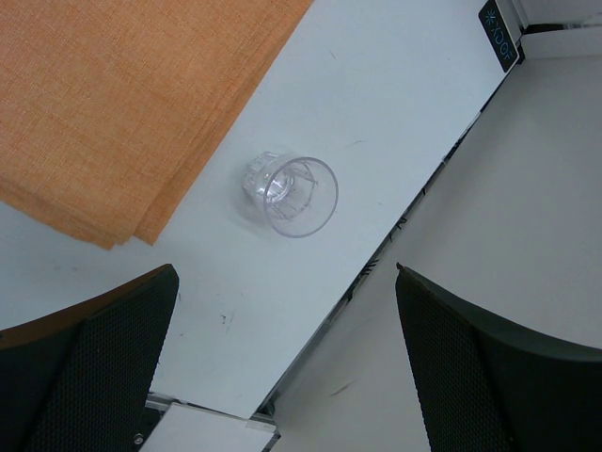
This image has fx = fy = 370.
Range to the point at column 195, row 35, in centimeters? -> 34.8
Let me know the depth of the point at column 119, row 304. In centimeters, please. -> 10.2
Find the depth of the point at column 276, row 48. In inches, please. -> 15.2
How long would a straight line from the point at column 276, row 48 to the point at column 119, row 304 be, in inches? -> 14.0
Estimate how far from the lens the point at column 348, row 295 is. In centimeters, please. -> 63.2
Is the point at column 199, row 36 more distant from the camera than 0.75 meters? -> No.
